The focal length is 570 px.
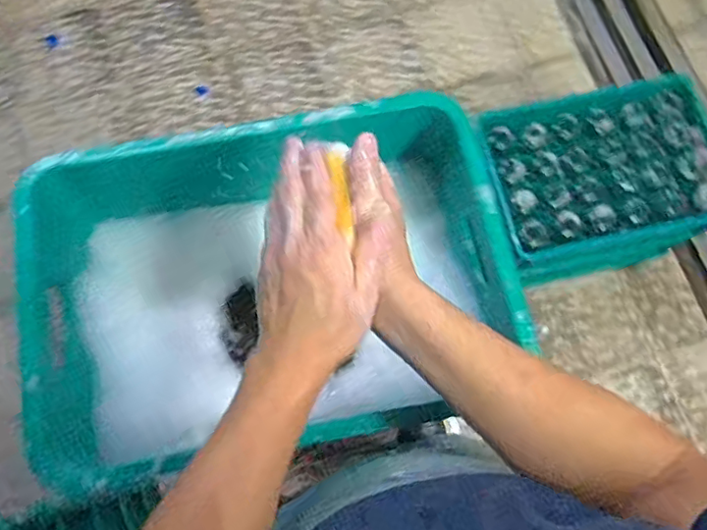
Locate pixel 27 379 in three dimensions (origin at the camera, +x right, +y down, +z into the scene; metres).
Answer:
(-0.335, 0.118, 0.569)

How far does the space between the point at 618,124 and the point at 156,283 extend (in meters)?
1.038

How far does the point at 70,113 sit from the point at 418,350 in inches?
64.18

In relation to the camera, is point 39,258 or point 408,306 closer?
point 408,306

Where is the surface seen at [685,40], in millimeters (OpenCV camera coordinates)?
(987, -668, 1753)

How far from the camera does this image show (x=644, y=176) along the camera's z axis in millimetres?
1240

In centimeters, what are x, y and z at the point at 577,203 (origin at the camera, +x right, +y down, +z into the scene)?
(46.9, -12.9, 122.4)

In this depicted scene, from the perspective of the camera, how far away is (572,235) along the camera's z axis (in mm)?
1226

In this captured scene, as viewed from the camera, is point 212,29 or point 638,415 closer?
point 638,415

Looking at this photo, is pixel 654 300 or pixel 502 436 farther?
pixel 654 300

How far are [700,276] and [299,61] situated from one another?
1.299 meters

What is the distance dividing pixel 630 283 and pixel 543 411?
1.306m

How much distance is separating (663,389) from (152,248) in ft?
4.410

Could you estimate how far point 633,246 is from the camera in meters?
1.219

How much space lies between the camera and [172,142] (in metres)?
0.664

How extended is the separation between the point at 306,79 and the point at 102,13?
71.3cm

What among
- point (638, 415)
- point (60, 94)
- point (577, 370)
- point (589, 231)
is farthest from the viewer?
point (60, 94)

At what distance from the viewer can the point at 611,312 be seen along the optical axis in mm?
1549

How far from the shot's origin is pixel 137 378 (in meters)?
0.692

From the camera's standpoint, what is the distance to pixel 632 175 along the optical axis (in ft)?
4.069

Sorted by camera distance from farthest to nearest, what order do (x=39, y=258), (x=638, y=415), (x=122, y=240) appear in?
(x=122, y=240), (x=39, y=258), (x=638, y=415)

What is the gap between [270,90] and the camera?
168.4 cm

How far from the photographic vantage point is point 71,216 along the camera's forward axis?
65.0 centimetres
